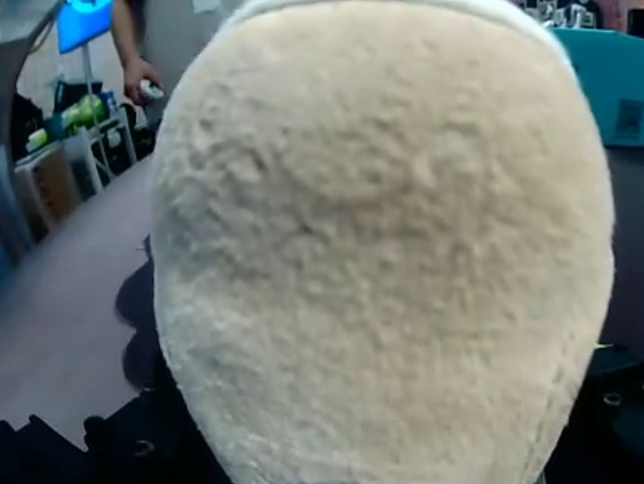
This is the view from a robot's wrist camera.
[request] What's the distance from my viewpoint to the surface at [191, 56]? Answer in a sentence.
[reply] Measured from the camera, the surface at [191, 56] is 73.2cm away.
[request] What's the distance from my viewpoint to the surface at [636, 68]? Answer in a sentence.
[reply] Measured from the camera, the surface at [636, 68] is 21.1cm away.
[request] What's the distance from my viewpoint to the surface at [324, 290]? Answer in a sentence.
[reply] Measured from the camera, the surface at [324, 290] is 4.7cm away.
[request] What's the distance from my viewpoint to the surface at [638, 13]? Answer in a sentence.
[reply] Measured from the camera, the surface at [638, 13] is 269.5cm away.
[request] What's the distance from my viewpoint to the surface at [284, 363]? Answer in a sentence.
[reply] Measured from the camera, the surface at [284, 363] is 5.0cm away.
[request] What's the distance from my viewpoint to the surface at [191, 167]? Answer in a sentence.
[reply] Measured from the camera, the surface at [191, 167] is 5.0cm away.
